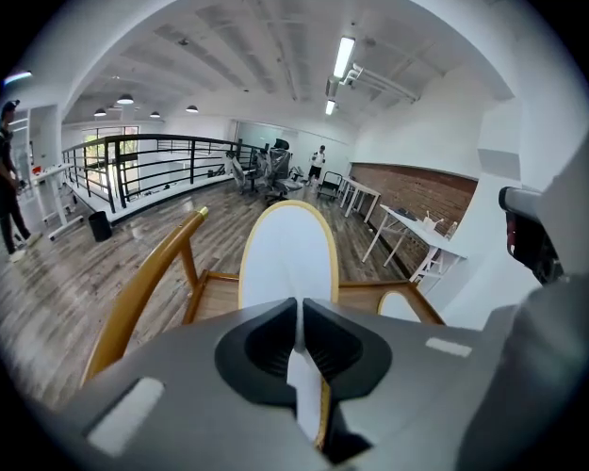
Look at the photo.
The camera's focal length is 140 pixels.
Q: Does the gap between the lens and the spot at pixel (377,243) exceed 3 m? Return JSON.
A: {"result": false}
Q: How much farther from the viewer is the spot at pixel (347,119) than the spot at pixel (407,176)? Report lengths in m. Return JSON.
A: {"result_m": 2.06}
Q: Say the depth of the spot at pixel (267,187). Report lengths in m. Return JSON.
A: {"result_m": 2.88}
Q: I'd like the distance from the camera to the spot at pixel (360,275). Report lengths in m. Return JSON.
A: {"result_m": 1.49}
